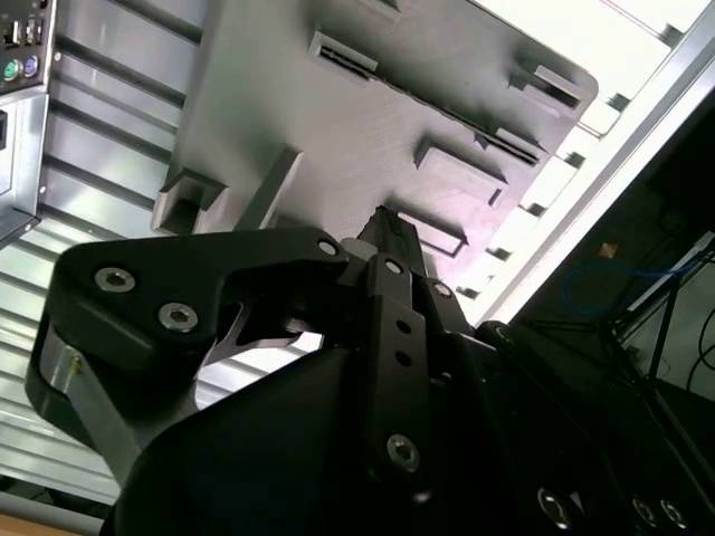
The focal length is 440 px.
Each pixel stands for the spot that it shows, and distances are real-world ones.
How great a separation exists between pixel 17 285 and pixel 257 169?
0.769 ft

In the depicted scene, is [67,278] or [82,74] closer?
[67,278]

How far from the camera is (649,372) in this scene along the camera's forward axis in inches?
42.16

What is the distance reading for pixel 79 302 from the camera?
70mm

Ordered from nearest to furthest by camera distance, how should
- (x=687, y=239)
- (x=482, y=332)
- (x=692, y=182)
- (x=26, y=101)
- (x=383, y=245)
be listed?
(x=482, y=332) → (x=383, y=245) → (x=26, y=101) → (x=692, y=182) → (x=687, y=239)

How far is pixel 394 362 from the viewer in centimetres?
8.4

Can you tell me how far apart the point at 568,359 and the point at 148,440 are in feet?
4.699

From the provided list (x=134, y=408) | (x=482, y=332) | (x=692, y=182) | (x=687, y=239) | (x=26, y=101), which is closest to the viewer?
(x=134, y=408)

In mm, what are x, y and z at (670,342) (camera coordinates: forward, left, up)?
(1256, -903, -223)

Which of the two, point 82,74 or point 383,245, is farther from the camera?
point 82,74

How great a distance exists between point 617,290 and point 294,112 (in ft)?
4.266

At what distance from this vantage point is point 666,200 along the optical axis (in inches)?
44.90

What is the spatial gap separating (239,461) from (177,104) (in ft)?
0.870

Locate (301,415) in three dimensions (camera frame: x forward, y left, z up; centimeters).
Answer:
(7.3, 0.9, -2.5)

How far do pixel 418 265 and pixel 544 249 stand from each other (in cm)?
21.0

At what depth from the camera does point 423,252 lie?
0.313m

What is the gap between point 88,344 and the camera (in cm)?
7.3

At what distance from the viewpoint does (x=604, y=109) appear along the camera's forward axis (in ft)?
0.862

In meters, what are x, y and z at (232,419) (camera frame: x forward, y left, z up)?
(0.066, 0.019, -0.023)

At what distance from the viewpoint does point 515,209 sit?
0.299 metres

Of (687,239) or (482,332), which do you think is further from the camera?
(687,239)

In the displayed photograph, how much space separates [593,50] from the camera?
0.246 metres

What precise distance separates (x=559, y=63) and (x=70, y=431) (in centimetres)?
27.7
